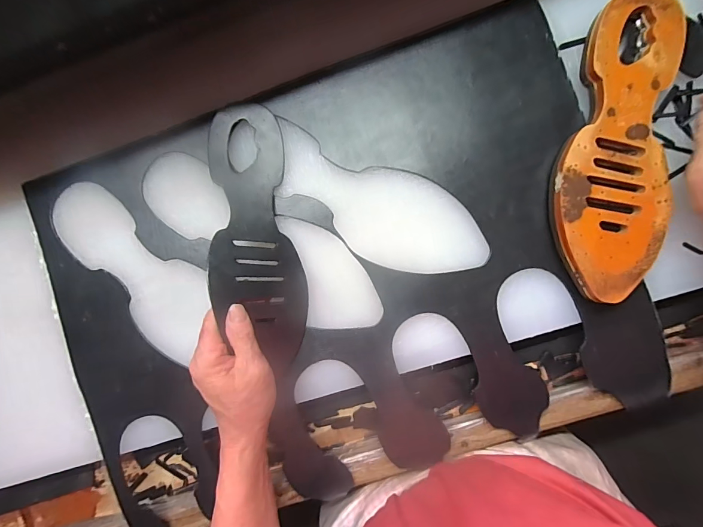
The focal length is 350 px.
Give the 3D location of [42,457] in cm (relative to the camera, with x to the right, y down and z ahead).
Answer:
(-34.8, 21.9, 36.9)

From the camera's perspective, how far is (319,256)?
36.4 cm

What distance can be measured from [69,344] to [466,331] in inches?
16.70

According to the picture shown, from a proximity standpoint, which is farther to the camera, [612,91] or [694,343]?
[694,343]

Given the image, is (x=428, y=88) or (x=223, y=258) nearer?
(x=223, y=258)

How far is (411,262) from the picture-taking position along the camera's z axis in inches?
14.29

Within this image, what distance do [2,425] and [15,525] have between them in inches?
5.71

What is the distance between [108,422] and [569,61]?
613mm

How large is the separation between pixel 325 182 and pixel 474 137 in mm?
161

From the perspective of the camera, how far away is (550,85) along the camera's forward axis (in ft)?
1.220

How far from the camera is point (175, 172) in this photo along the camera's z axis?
0.376 metres

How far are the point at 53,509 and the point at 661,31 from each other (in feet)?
2.744

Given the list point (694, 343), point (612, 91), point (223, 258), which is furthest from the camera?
point (694, 343)

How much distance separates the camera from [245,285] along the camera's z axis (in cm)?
32.4

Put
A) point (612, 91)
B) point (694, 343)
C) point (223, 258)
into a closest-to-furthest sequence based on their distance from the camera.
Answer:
point (223, 258) < point (612, 91) < point (694, 343)

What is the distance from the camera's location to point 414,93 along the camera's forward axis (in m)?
0.373

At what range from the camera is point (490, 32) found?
0.378 m

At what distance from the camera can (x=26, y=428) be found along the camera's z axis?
0.366 metres

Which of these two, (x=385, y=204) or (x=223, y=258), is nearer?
(x=223, y=258)

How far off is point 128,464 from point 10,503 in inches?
5.92

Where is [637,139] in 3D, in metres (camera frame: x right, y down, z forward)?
(0.268, -0.116, 0.347)

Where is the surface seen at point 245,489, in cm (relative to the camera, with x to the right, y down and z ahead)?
(-9.5, 20.0, 29.8)

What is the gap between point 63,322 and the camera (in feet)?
1.194
